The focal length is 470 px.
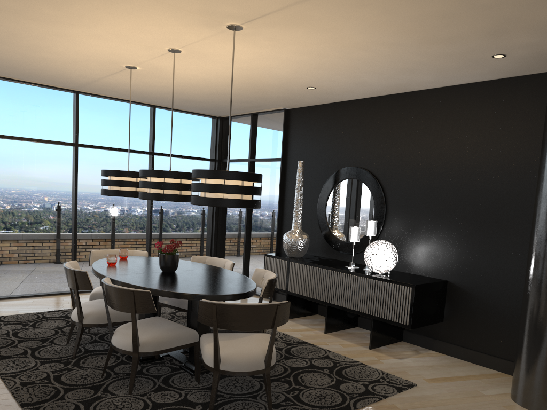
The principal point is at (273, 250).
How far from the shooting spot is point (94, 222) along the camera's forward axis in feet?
21.8

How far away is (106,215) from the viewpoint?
6.73 m

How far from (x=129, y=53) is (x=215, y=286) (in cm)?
234

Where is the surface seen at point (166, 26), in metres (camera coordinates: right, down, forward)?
(-0.81, -1.69, 3.55)

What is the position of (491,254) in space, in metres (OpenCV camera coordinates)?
(2.08, 0.05, 4.50)

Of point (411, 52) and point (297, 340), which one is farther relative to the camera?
point (297, 340)

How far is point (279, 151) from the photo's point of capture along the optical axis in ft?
22.1

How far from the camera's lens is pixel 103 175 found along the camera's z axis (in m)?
4.76

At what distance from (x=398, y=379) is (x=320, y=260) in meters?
2.04

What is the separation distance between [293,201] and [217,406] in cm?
373

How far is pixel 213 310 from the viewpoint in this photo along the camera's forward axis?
3.11m

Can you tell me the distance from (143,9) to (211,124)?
4.42 m

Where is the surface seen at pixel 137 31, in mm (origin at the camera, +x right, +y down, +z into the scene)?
(-1071, -1719, 3701)

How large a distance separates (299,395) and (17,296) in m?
4.35

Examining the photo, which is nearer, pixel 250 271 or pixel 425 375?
pixel 425 375

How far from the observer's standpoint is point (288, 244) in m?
5.87

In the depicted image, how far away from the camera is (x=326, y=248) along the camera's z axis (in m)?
6.11

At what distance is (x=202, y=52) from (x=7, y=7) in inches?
58.9

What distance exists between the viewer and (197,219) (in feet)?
25.3

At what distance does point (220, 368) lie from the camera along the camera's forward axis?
3.22 metres

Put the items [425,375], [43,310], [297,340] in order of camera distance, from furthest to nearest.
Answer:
[43,310]
[297,340]
[425,375]

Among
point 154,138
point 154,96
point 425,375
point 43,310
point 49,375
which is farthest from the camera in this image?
point 154,138

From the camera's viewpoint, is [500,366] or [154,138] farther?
[154,138]
